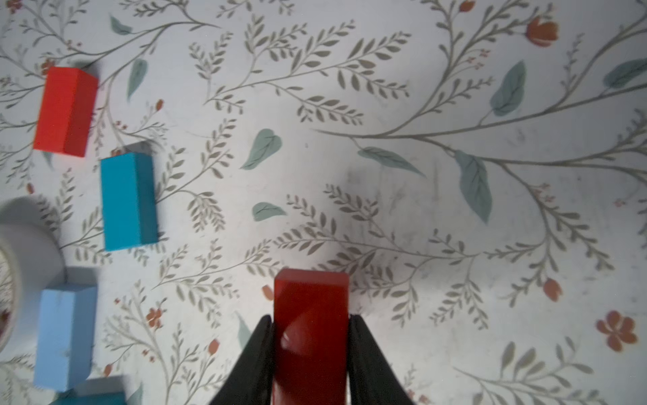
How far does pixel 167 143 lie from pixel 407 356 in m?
0.204

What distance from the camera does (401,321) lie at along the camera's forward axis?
0.426 feet

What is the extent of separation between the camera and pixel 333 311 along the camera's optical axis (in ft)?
0.267

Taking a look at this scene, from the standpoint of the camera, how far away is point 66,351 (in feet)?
0.496

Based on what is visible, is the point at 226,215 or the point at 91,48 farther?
the point at 91,48

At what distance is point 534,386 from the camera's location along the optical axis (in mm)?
117

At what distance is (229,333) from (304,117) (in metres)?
0.140

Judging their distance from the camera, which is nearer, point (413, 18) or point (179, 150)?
point (413, 18)

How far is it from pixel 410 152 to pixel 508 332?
104 millimetres

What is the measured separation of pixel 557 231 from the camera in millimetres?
120

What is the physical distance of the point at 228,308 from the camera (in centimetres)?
14.9

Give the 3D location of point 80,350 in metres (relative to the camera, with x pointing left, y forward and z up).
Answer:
(0.162, 0.157, -0.098)

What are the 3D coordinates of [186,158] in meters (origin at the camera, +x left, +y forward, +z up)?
(0.091, 0.163, 0.027)

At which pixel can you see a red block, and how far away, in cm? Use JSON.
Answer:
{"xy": [311, 336], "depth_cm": 8.1}

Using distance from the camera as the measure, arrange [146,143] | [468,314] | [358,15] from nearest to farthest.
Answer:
[468,314] < [358,15] < [146,143]

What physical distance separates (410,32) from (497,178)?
97 mm

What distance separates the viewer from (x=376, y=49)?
0.144 meters

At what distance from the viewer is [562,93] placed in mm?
124
